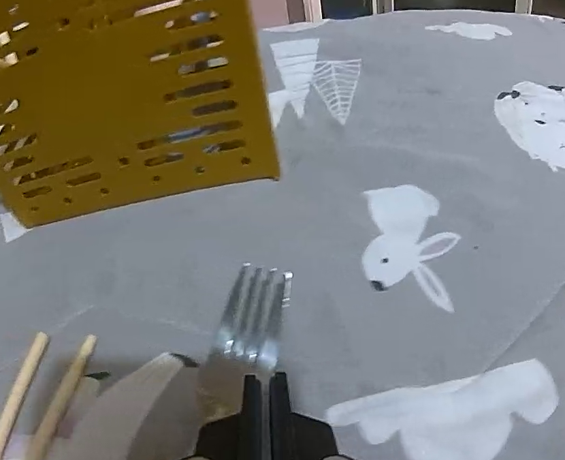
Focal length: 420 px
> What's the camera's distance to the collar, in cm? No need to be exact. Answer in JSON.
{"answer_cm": null}
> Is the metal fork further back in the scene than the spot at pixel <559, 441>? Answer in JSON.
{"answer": true}
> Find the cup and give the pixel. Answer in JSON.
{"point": null}
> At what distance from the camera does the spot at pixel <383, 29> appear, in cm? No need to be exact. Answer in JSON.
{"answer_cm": 31}
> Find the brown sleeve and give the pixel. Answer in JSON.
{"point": null}
